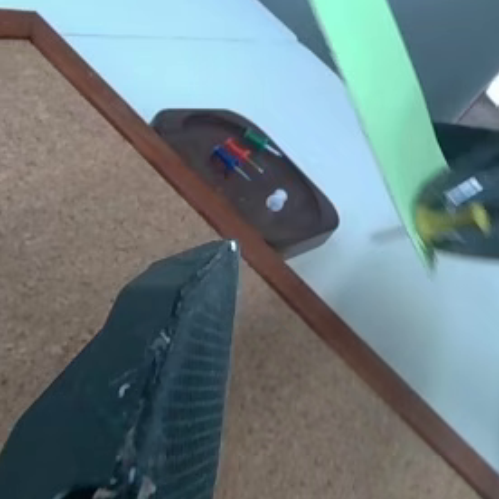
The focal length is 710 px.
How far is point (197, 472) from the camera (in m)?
0.075
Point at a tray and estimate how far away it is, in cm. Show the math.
Location: (250, 179)
Edges: (187, 109), (321, 243)
Apparent size = sqrt((321 - 187)^2 + (243 - 109)^2) = 190 px
Physical size: about 10.0 cm
Distance from the camera = focal length * physical size / apparent size = 710 * 10.0 / 190 = 37.4 cm
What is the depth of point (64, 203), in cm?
23.6
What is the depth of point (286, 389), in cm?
23.9
